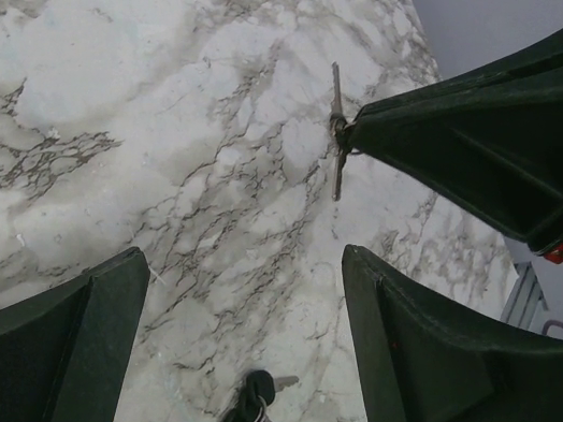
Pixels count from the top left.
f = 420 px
I'd like the distance from the camera to point (x=260, y=117).
Answer:
The camera is 0.34m from point (x=260, y=117).
Estimate the camera's range to point (x=278, y=256).
Answer:
0.32m from the camera.
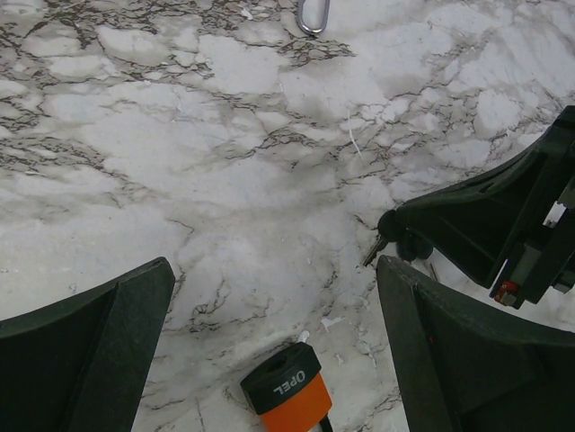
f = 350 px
I'd like the distance from the camera to point (x=66, y=190).
Answer:
The camera is 0.19m from point (x=66, y=190).
Estimate the camera's range to point (x=357, y=189).
Answer:
0.27m from the camera.
